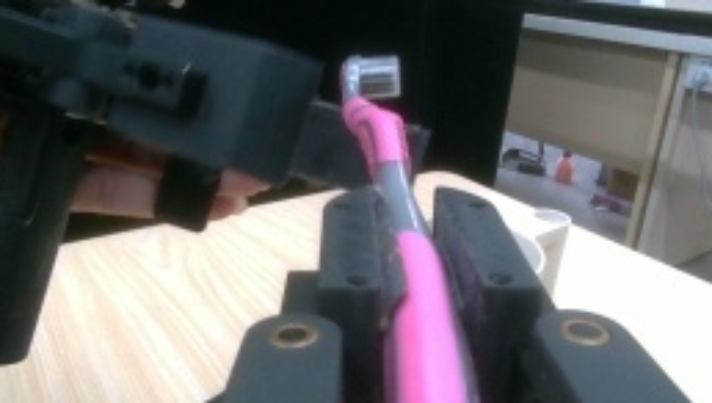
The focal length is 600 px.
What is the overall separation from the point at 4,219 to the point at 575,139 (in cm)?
185.7

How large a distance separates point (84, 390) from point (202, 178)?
188 mm

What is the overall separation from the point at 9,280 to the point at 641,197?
5.769 feet

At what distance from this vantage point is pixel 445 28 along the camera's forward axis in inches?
54.05

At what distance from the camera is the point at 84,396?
0.32 metres

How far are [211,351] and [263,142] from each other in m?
0.28

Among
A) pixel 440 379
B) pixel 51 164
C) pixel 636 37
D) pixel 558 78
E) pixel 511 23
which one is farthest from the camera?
pixel 558 78

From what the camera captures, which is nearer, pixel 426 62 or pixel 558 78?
pixel 426 62

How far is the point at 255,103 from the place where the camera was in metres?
0.11

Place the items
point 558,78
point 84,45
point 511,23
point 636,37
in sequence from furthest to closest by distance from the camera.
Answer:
point 558,78, point 636,37, point 511,23, point 84,45

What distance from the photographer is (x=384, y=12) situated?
129.3cm

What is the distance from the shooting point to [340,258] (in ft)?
0.27

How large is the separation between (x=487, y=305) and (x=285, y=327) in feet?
0.09

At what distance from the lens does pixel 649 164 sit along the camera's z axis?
1641 mm

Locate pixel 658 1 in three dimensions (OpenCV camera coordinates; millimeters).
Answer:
(816, -541, 1619)

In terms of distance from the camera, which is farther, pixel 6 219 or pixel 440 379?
pixel 6 219

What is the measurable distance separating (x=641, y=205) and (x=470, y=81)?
0.68 metres

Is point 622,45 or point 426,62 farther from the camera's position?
point 622,45

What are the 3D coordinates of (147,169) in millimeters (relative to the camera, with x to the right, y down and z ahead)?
(-75, -11, 214)

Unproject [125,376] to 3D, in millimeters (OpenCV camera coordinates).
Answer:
(-132, 100, 341)

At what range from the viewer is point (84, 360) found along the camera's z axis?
1.156 feet

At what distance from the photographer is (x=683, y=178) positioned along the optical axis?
1636 mm

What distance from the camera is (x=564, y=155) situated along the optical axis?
8.270ft
